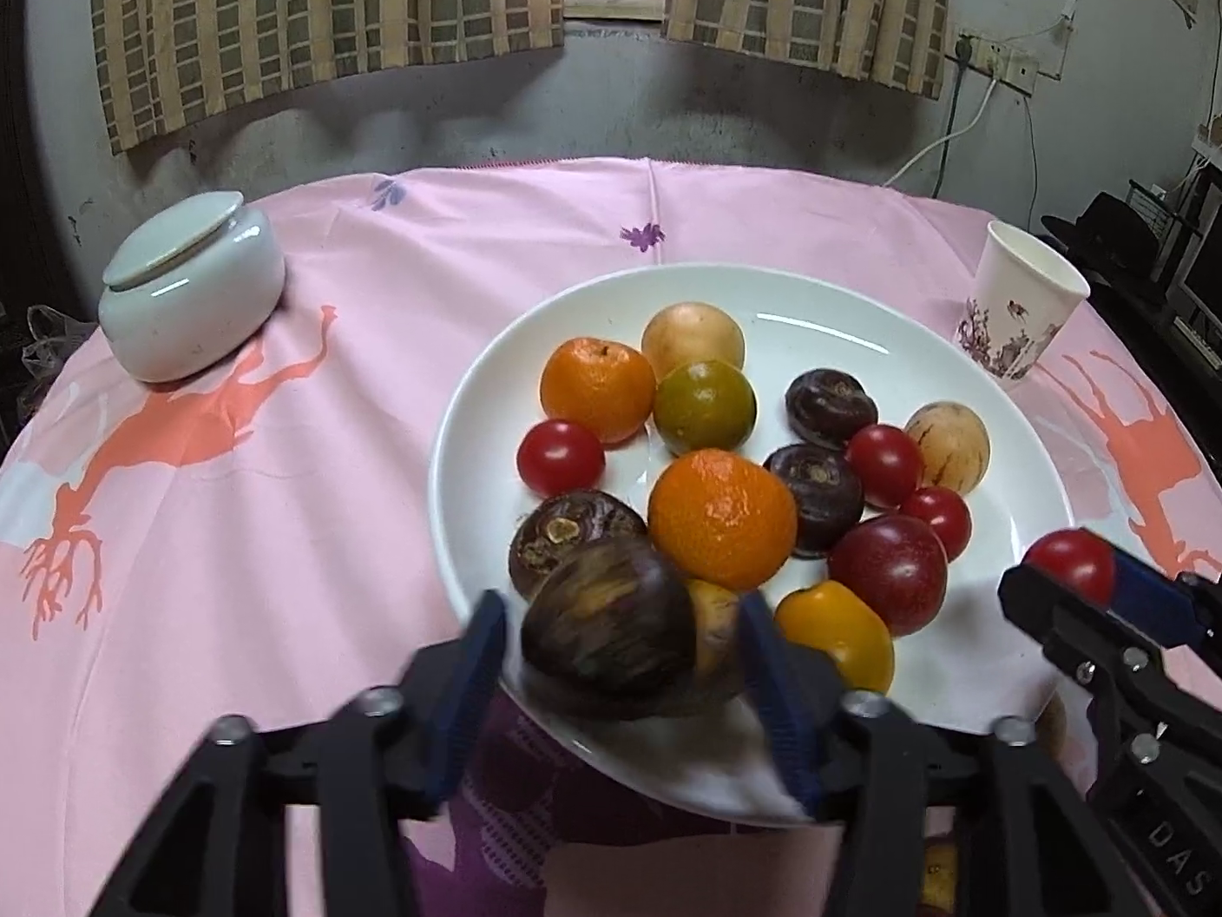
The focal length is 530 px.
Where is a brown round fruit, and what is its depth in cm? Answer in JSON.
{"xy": [578, 517], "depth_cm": 16.2}
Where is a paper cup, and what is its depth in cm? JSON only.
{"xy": [1027, 290], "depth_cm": 20.9}
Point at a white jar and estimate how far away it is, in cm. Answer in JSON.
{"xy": [193, 282], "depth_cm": 21.4}
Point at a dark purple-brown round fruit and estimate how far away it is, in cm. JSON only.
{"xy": [824, 404], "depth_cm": 20.5}
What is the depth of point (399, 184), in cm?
37.8
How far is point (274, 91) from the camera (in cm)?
60.4
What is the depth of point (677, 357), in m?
0.220
